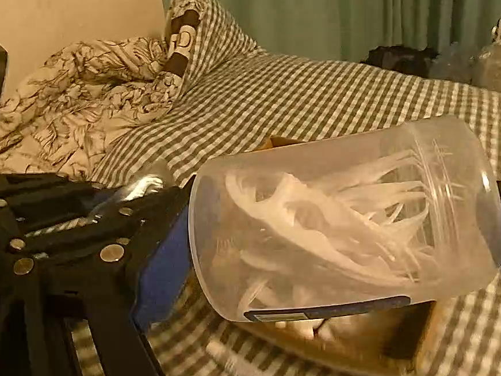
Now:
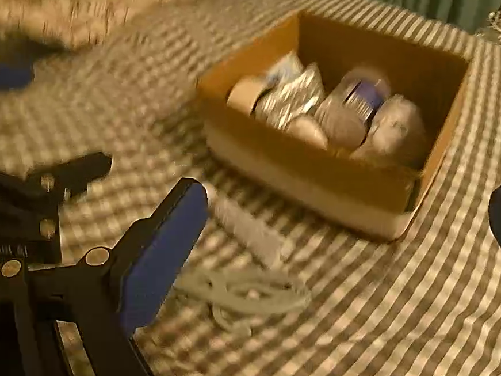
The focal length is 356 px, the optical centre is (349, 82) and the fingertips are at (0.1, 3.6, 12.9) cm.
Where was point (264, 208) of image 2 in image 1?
[272, 360]
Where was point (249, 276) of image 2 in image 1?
out of view
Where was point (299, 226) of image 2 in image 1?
[309, 374]
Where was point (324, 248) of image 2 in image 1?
out of view
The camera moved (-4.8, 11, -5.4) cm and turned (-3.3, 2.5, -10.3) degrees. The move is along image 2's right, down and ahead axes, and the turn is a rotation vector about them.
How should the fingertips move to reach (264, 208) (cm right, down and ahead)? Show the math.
Match in image 1: (272, 360)
Lens distortion: too large to triangulate
Estimated depth ≈ 32.4 cm
Right of the camera ≈ -8.2 cm
Down from the camera ≈ 12.3 cm
From the fingertips = (right, down, depth) − fingertips = (-8.2, 12.3, 32.4) − (0.1, 3.6, 12.9) = (-8.3, 8.7, 19.5) cm
Is that point where the fingertips would close? no
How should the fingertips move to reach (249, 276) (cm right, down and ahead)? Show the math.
Match in image 1: out of view, so can't triangulate
Estimated depth ≈ 25.4 cm
Right of the camera ≈ -8.3 cm
Down from the camera ≈ 16.0 cm
From the fingertips = (right, down, depth) − fingertips = (-8.3, 16.0, 25.4) − (0.1, 3.6, 12.9) = (-8.4, 12.4, 12.5) cm
Is that point where the fingertips would close? no
